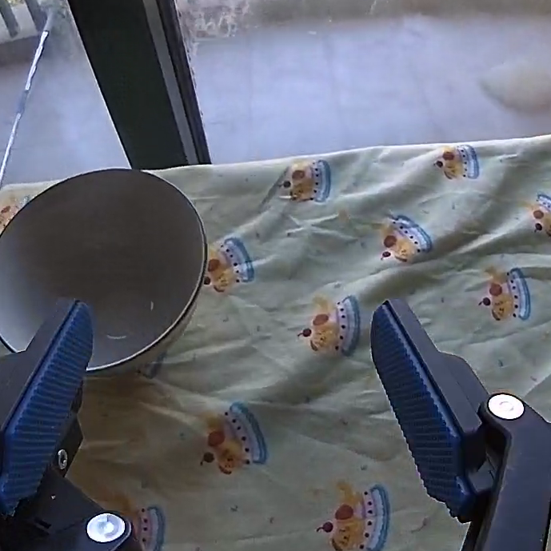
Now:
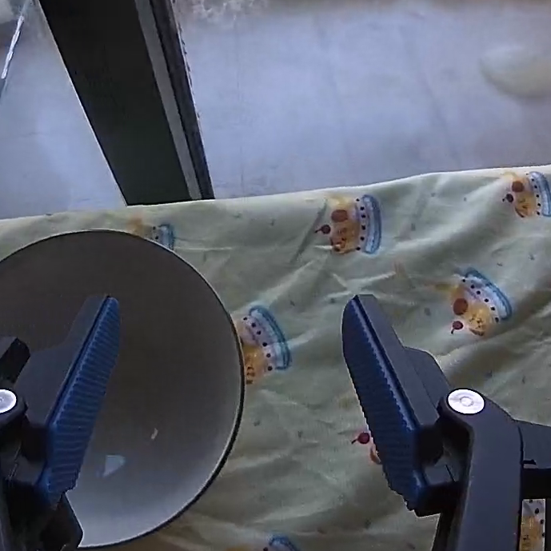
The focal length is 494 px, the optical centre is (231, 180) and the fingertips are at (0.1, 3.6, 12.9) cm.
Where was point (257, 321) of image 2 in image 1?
[230, 247]
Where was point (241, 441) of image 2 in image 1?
[211, 333]
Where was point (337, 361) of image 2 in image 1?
[291, 279]
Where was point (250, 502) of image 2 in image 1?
[216, 378]
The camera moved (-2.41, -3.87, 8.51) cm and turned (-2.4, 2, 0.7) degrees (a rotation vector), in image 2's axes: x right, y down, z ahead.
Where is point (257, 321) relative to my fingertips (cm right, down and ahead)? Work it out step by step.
Same point in image 1: (230, 247)
Lens distortion: small
Without the rotation = (230, 247) rotated by (2.4, -2, -0.7) degrees = (213, 226)
Shift in y = 226 - 321 = -95 px
Pixels from centre = 226 - 180 = 46 px
Depth = (focal length · move down - pixels from centre · move ahead) / shift = (494 · (-3.87) - 46 · 8.51) / (-95) = (-1911.78 - 391.46) / (-95) = -2303.24 / (-95) = 24.2 cm
Right of the camera ≈ 1.3 cm
Down from the camera ≈ 7.1 cm
Offset = (right, down, depth) - fingertips = (1.3, 7.1, 24.2) - (0.1, 3.6, 12.9) = (1.2, 3.5, 11.3) cm
Between the fingers? no
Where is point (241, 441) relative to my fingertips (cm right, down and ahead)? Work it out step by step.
Same point in image 1: (211, 333)
Lens distortion: too large to triangulate
Depth by eye ≈ 20.0 cm
Right of the camera ≈ 0.5 cm
Down from the camera ≈ 11.7 cm
Offset = (right, down, depth) - fingertips = (0.5, 11.7, 20.0) - (0.1, 3.6, 12.9) = (0.4, 8.1, 7.1) cm
Between the fingers? no
